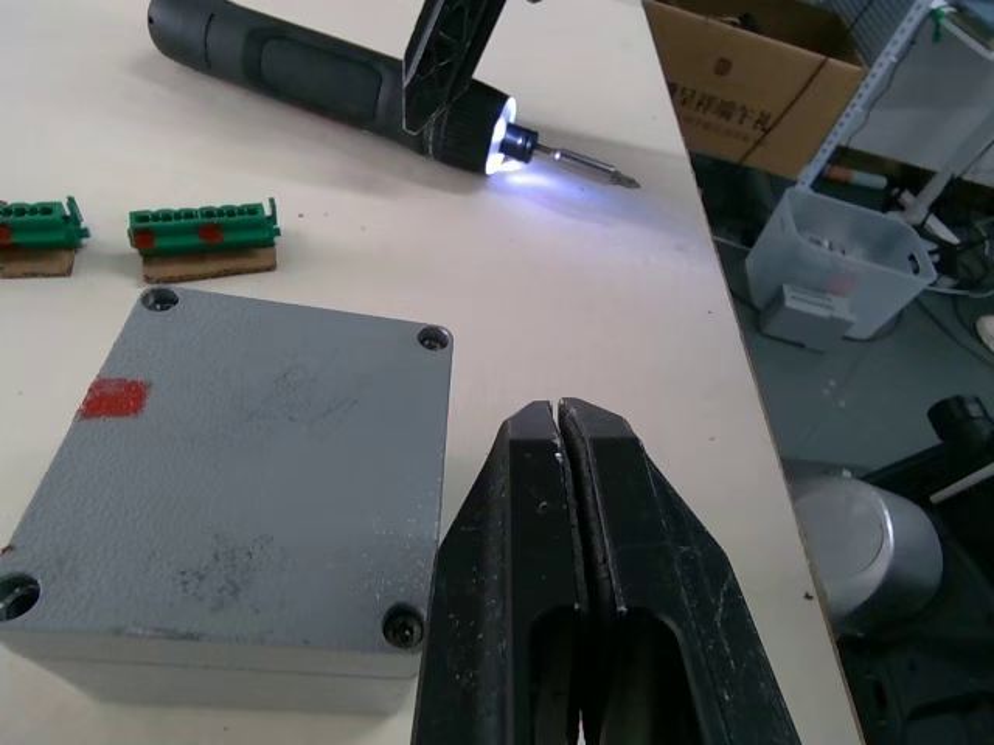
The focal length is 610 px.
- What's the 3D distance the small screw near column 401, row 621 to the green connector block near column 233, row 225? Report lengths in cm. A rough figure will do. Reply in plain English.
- My estimate is 17 cm.
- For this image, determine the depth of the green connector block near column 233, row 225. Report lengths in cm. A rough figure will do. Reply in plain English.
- Somewhere near 22 cm.
